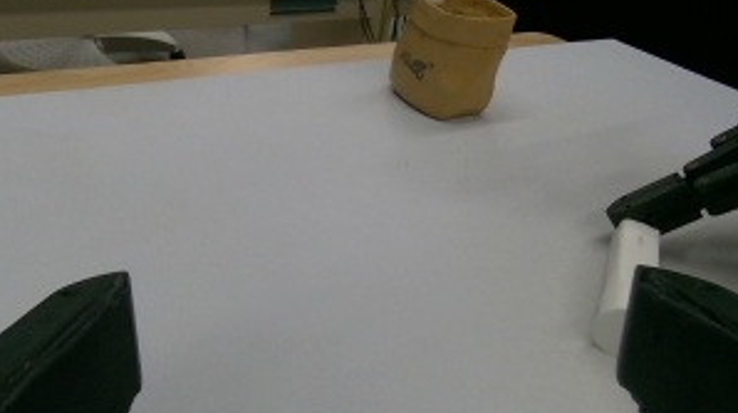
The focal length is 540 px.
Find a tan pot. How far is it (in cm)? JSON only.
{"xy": [454, 38], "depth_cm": 37.5}
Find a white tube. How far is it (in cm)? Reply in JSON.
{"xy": [632, 243], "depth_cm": 27.5}
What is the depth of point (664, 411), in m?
0.08
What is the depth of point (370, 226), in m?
0.30
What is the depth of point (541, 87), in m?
0.49
